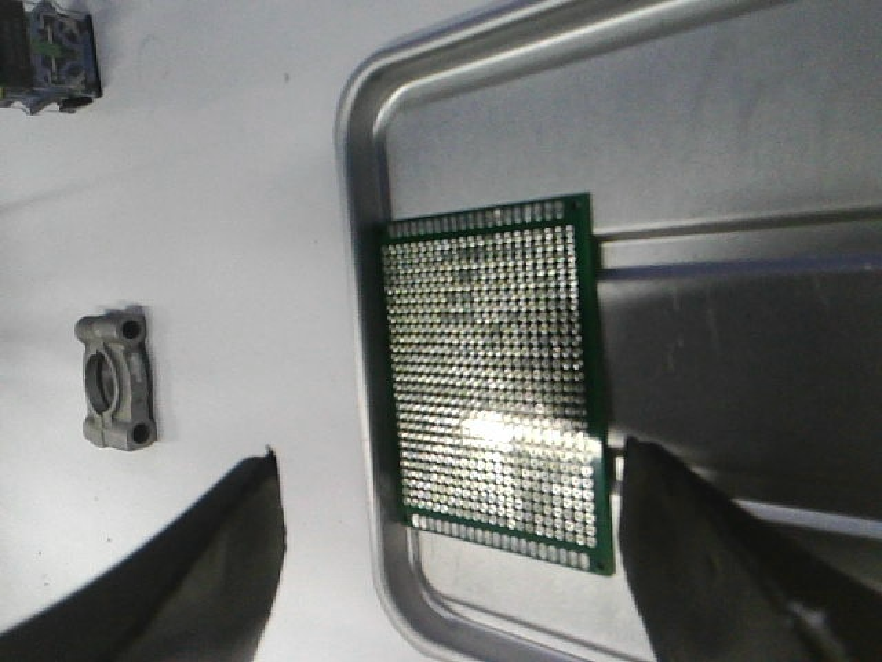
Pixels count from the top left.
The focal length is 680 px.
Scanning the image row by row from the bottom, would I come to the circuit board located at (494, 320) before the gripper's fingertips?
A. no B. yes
A
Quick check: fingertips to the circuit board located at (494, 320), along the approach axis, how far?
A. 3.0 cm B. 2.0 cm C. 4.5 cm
C
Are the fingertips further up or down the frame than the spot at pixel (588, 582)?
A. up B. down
A
